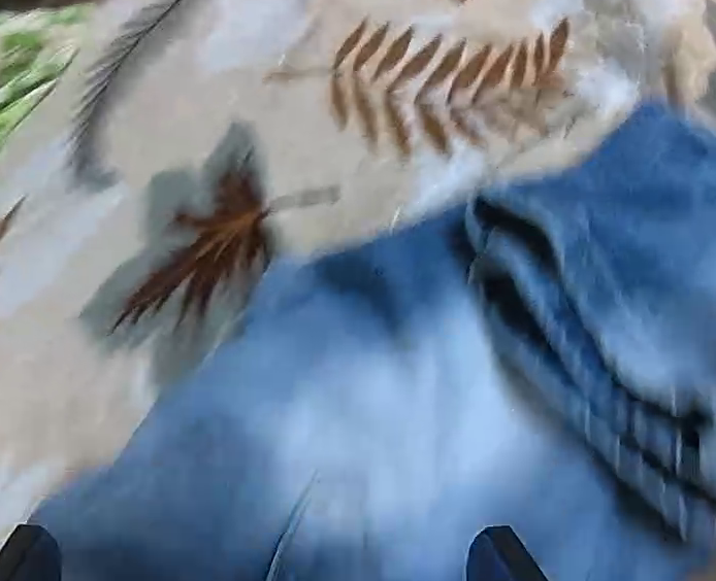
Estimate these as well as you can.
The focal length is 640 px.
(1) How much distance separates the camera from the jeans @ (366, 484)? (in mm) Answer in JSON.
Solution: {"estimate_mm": 236}
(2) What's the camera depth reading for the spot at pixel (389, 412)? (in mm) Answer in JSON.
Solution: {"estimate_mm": 244}
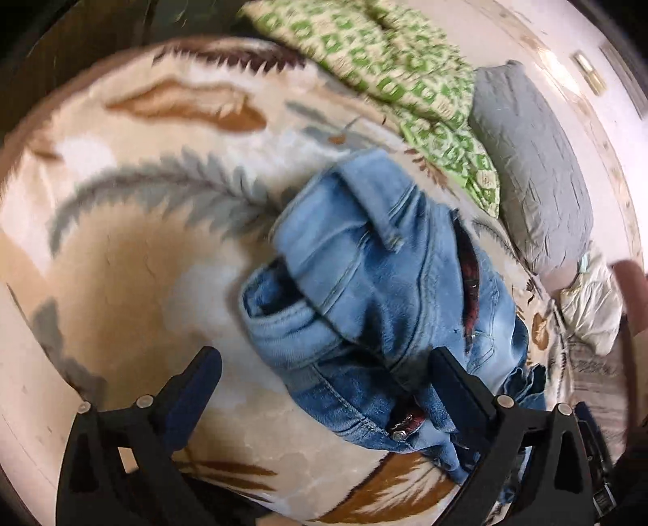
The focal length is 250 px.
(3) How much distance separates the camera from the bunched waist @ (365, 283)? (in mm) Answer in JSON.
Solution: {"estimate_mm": 117}
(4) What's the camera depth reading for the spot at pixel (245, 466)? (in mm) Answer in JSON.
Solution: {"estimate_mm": 103}
